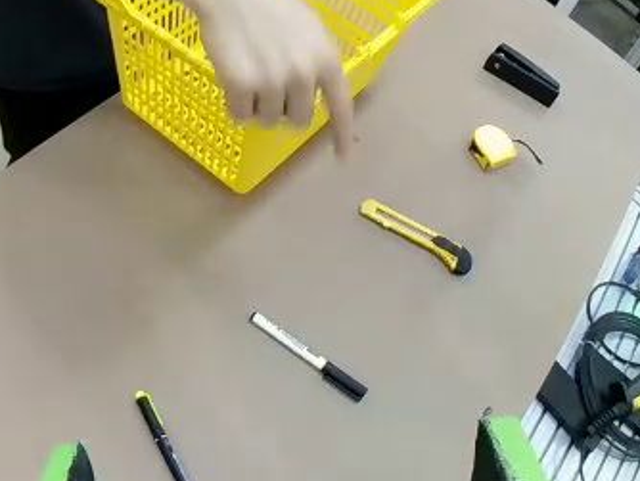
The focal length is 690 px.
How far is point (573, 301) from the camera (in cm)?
79.9
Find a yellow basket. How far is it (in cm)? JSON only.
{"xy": [175, 75], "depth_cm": 65.8}
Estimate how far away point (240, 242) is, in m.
0.73
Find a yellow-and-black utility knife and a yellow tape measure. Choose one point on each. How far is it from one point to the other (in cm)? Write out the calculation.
Yellow-and-black utility knife: pixel (416, 236), depth ≈ 78.4 cm
Yellow tape measure: pixel (493, 146), depth ≈ 87.7 cm
Gap across the image ≈ 17.9 cm
Depth gap = 87.7 − 78.4 = 9.3 cm
Straight-line distance = √(gap across the image² + depth gap²) = √(17.9² + 9.3²) = 20.2 cm
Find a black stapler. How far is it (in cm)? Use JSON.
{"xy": [524, 75], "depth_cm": 96.7}
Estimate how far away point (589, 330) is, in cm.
96.7
